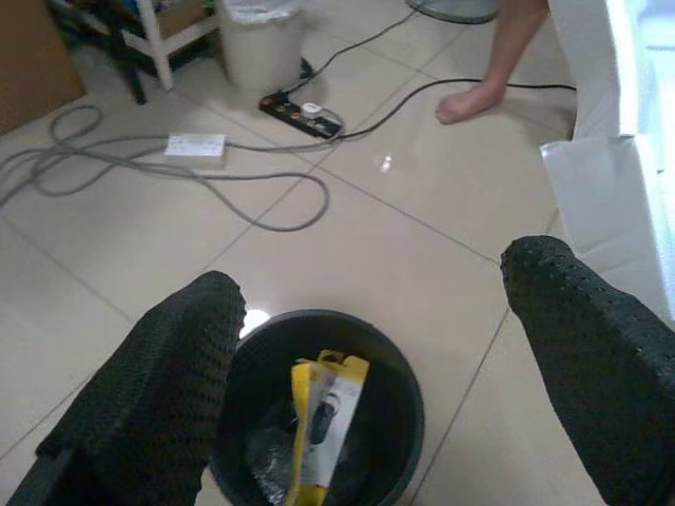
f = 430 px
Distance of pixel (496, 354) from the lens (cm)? Around 84 cm.
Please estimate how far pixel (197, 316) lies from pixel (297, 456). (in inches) My estimate is 21 in.
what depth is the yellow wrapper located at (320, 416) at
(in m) Around 0.59 m.
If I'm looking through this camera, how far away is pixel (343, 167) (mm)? 1090 mm, roughly.
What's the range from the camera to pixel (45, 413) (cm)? That's 71 cm.
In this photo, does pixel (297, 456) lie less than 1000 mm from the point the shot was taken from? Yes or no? yes
